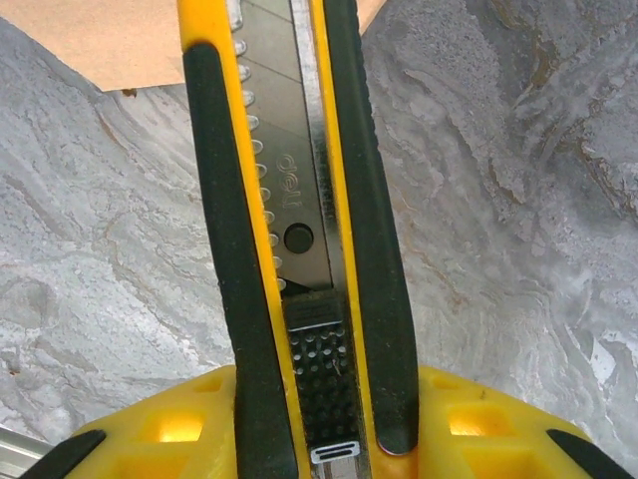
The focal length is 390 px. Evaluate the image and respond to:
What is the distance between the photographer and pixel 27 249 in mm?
214

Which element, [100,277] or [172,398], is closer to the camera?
[172,398]

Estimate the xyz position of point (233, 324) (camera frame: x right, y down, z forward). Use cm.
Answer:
(-1.5, 1.5, 7.0)

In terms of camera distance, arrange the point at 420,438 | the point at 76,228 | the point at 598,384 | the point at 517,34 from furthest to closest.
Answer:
the point at 598,384
the point at 517,34
the point at 76,228
the point at 420,438

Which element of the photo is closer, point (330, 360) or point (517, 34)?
point (330, 360)

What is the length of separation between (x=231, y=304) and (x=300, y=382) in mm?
21

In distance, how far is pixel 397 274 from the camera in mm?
71

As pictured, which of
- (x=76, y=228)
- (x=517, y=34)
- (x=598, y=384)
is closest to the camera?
(x=76, y=228)

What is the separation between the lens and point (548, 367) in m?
0.286

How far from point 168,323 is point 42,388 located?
0.080 metres

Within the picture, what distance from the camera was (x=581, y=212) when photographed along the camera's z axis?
275mm

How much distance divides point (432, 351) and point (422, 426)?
0.213m

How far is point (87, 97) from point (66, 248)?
85 mm

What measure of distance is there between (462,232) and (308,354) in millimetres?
210

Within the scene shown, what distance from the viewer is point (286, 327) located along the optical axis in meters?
0.073

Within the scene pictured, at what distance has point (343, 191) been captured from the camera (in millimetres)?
69

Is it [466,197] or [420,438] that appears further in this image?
[466,197]

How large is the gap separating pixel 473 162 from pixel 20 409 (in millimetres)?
314

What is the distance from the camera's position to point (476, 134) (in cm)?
25.3

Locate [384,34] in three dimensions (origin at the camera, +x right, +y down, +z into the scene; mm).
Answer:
(39, -125, 235)

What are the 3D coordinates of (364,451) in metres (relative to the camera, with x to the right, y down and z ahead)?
(0.009, 0.043, 0.079)

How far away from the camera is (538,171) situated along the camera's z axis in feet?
0.869

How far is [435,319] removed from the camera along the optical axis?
26.4cm
